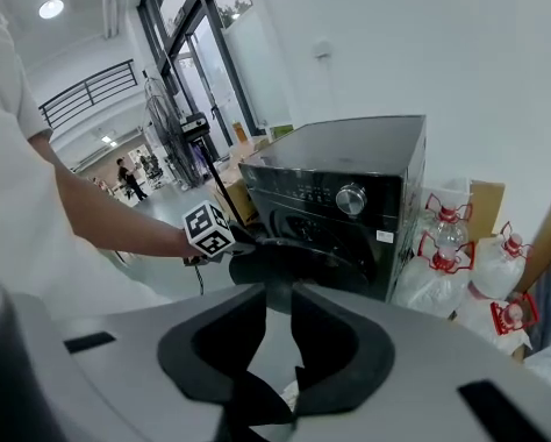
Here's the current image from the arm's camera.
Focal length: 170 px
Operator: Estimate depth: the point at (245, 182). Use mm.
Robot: About 687 millimeters from the camera.
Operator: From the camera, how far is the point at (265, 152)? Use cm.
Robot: I'd say 62.4 centimeters.
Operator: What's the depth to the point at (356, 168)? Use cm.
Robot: Looks like 32.1 centimeters.
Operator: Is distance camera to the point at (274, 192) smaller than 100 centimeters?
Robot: Yes
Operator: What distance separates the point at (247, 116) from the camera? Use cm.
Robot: 192.3 centimeters, roughly.
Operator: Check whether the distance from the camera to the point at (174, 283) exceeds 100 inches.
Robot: No
